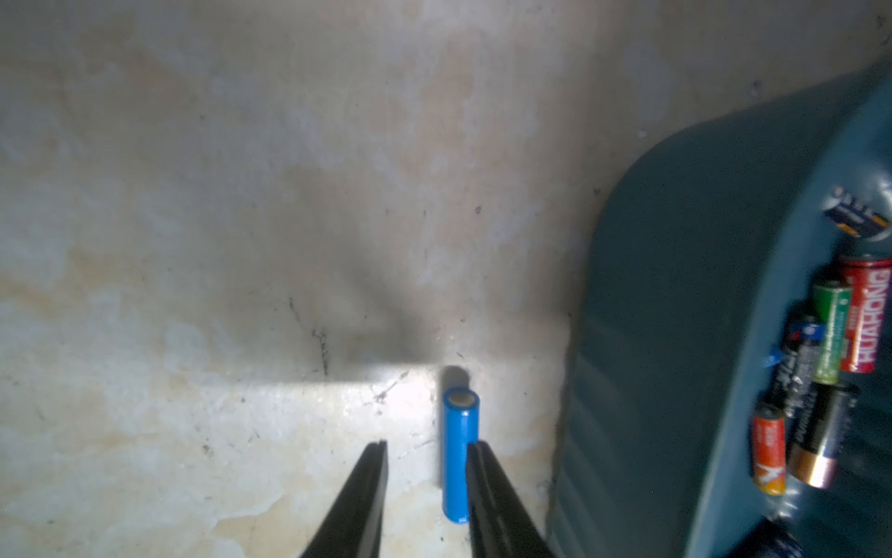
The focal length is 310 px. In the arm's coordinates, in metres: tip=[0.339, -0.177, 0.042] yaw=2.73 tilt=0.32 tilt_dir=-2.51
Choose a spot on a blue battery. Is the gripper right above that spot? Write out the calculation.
Blue battery: at (455, 454)
Spot straight below the gripper: (425, 403)
Gap right in the picture ≈ 0.009 m
Gap up in the picture ≈ -0.013 m
Picture right, in the arm's axes = (cos(yaw), sin(yaw)) = (cos(2.73), sin(2.73)) = (-0.916, 0.400)
Picture up, in the arm's axes = (-sin(yaw), cos(yaw)) = (-0.400, -0.916)
Move = gap right × picture right + gap up × picture up = 0.009 × (-0.916, 0.400) + (-0.013) × (-0.400, -0.916) = (-0.003, 0.016) m
Goal = tip + move = (0.339, -0.177) + (-0.003, 0.016) = (0.336, -0.161) m
Length of the move = √((-0.003)² + 0.016²) = 0.016 m
Lined up (within 0.02 m)? 0.016 < 0.02, so yes
